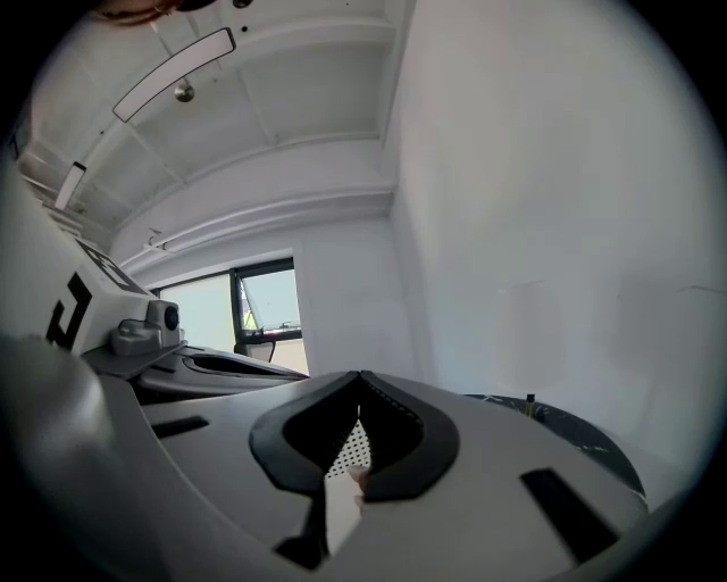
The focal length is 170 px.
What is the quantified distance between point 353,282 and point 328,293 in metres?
0.260

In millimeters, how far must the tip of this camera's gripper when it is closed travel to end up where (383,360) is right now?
1624

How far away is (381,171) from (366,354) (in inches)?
72.65

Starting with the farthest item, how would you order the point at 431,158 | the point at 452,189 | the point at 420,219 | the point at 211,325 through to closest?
the point at 211,325 > the point at 420,219 > the point at 431,158 > the point at 452,189

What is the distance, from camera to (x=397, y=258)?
1653 mm

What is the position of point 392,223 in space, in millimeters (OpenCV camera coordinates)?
(268, -627, 1592)

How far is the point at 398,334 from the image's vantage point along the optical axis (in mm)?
1607

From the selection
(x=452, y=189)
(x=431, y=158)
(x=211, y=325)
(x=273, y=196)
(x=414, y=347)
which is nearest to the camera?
(x=452, y=189)

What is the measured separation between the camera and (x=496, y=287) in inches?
20.27

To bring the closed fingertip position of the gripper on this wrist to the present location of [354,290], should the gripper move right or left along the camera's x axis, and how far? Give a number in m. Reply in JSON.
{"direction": "left", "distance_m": 0.085}

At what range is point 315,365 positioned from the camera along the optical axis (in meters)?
1.545

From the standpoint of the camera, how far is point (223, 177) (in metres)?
1.535

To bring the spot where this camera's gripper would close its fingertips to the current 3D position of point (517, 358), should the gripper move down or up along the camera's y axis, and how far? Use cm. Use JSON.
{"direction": "down", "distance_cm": 8.0}

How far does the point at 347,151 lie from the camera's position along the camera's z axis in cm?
165.3

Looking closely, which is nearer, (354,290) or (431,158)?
(431,158)

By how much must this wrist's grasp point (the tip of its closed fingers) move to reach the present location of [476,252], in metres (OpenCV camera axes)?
(0.443, -0.190, 0.489)

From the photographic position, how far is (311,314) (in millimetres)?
1580

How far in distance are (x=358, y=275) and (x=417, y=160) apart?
1.063m

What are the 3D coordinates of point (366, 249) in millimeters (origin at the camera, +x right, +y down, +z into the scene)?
(16, -376, 1647)

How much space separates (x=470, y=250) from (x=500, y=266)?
16.3cm

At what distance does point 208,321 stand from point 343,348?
6.038 ft

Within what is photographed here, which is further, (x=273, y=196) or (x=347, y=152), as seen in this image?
(x=347, y=152)

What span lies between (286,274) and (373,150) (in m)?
1.746

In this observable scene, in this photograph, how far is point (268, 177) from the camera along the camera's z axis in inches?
61.51

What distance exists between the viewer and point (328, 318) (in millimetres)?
1585

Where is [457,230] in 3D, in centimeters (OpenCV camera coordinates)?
(41.0, -25.7, 68.8)
